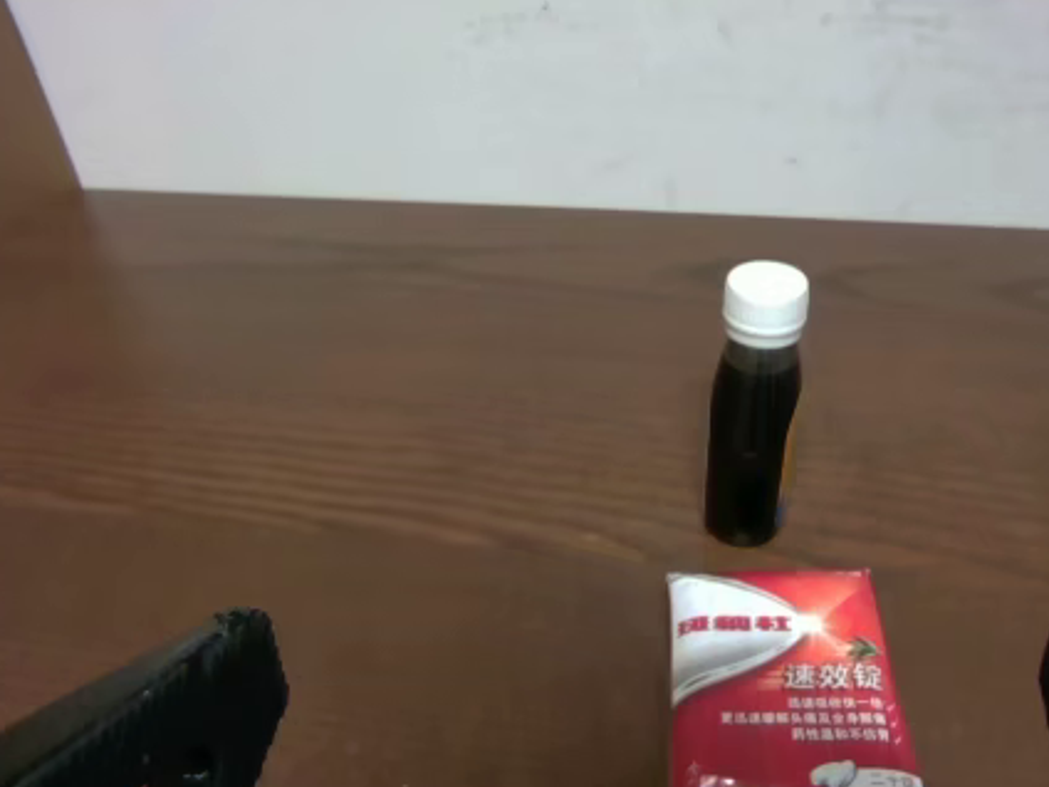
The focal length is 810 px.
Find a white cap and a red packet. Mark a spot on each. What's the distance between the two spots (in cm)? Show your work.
White cap: pixel (768, 285), depth ~ 28.1 cm
Red packet: pixel (790, 726), depth ~ 22.4 cm
Difference across the image ~ 12.9 cm
Depth difference = 28.1 - 22.4 = 5.7 cm
Straight-line distance = sqrt(difference across the image**2 + depth difference**2) = sqrt(12.9**2 + 5.7**2) = 14.1 cm
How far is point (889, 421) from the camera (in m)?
0.399
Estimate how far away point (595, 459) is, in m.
0.378
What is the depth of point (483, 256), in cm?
55.9
